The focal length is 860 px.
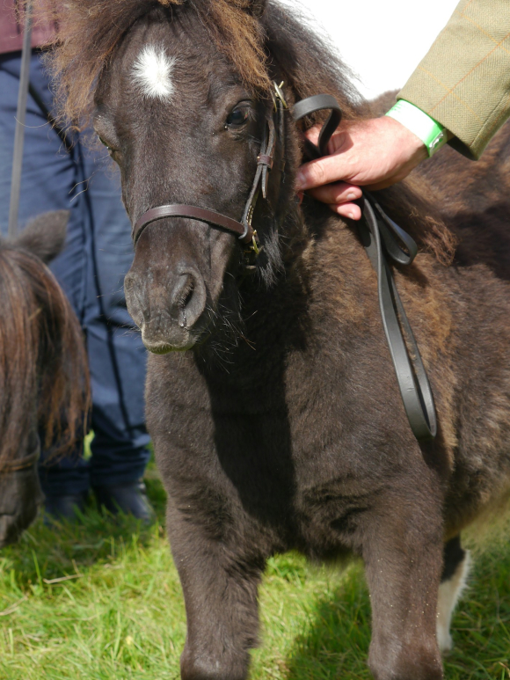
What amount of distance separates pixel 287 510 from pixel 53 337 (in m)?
1.78

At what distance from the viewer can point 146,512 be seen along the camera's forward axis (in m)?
4.20

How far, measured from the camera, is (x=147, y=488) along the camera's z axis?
181 inches

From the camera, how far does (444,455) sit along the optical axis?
2.16 m

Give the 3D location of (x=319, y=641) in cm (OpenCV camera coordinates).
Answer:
(23, 105, 301)

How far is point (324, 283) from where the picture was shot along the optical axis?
6.87 feet

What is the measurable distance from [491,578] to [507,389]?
1285 mm

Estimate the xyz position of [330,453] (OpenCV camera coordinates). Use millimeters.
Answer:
(174, 262, 1995)

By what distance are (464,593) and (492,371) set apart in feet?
4.11

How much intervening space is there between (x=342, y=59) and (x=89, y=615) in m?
2.26

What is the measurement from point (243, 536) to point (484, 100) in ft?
4.08

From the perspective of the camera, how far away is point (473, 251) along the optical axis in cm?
257

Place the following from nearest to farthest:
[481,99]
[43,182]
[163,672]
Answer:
[481,99] → [163,672] → [43,182]

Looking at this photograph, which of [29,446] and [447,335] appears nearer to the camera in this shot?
[447,335]

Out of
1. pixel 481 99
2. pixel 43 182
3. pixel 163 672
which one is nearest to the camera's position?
pixel 481 99

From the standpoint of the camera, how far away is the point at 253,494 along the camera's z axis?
206cm

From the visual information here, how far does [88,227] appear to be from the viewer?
418cm

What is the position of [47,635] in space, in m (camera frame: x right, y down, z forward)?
(-0.79, 1.12, 3.30)

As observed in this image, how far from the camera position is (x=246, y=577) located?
2224 mm

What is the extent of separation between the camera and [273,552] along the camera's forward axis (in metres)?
2.20

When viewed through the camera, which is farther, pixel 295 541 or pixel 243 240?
pixel 295 541

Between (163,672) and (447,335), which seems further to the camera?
(163,672)

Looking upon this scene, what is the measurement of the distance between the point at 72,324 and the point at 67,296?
469 mm
